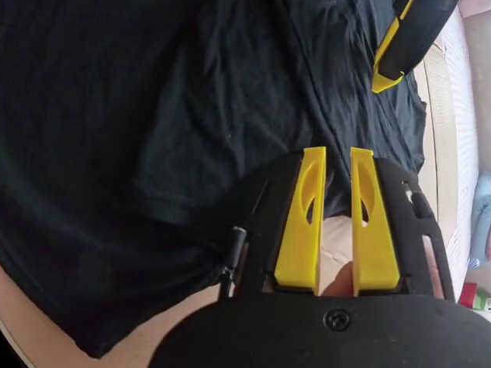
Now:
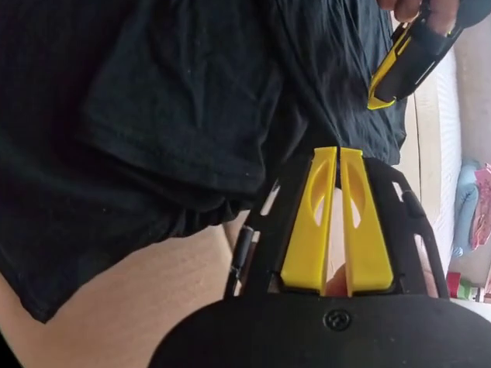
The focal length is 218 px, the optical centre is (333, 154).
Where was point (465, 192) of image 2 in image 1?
[481, 203]
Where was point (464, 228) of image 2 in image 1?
[481, 239]
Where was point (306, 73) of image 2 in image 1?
[333, 120]
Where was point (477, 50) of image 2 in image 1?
out of view
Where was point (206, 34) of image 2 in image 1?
[241, 96]
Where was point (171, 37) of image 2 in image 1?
[208, 104]
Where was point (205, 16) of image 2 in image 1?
[238, 77]
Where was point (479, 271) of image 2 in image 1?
out of view
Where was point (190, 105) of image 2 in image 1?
[232, 167]
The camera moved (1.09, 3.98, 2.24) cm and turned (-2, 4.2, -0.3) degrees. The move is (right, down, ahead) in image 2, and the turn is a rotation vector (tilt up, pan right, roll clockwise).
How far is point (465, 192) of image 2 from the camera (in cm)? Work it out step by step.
Same point in image 1: (481, 203)
Lens distortion: too large to triangulate
Estimated depth ≈ 169.7 cm
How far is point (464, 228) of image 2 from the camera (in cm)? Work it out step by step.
Same point in image 1: (481, 239)
Lens distortion: too large to triangulate
Estimated depth ≈ 174.0 cm
